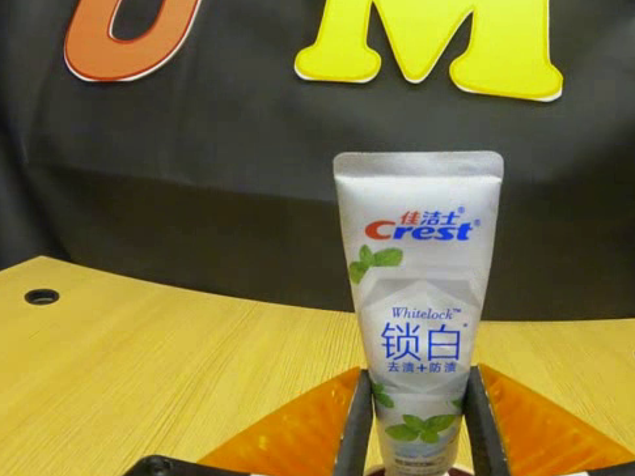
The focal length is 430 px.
The spot at (229, 272) is at a depth of 610 mm.
Relative to the camera, the spot at (291, 145) sits at a depth of 537 mm.
The distance between the lens and the spot at (225, 202) is 572 mm.
By my estimate, the spot at (359, 411) is 118 mm from the camera.
Relative to the camera, the spot at (63, 219) sits at a depth of 617 mm.
